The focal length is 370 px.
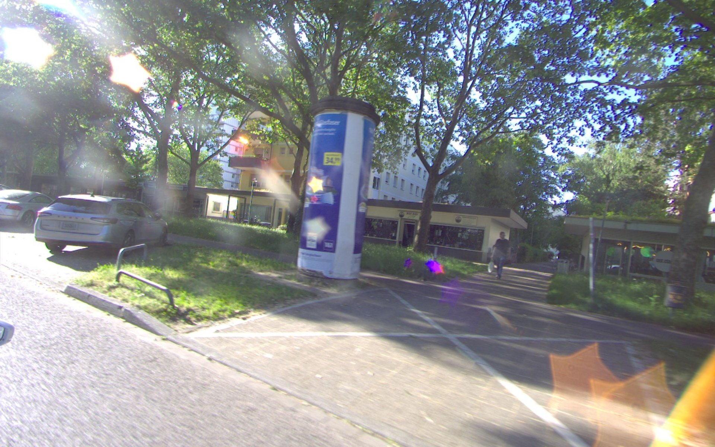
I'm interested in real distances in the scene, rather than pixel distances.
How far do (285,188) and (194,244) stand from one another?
2453 cm

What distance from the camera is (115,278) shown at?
649cm

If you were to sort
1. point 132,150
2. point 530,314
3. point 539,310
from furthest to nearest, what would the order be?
point 132,150, point 539,310, point 530,314

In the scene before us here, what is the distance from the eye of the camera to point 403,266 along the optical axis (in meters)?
11.8

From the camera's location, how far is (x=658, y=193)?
30236 mm

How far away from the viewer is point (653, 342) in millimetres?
6083

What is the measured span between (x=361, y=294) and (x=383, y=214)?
22.9 m

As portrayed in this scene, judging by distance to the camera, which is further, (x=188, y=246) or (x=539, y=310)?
(x=188, y=246)

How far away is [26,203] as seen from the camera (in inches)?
546

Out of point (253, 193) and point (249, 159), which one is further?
point (249, 159)

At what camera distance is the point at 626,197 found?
34.8 meters

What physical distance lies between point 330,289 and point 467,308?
287cm

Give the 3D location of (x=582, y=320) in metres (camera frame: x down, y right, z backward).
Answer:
(1.71, 4.57, -7.50)

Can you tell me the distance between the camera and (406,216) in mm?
29154

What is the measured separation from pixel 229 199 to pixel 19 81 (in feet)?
61.5

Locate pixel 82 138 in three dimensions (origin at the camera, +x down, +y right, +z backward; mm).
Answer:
(-7155, -21544, -28604)

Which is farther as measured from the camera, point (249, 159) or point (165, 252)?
point (249, 159)

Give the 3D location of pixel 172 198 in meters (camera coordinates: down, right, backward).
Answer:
(-4.10, -22.80, -44.84)

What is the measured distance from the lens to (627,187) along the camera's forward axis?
34864 millimetres

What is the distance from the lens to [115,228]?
9091mm

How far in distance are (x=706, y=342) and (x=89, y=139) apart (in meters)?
36.1

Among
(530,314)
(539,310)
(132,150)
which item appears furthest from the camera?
(132,150)

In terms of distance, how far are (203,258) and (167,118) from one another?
16.8 m
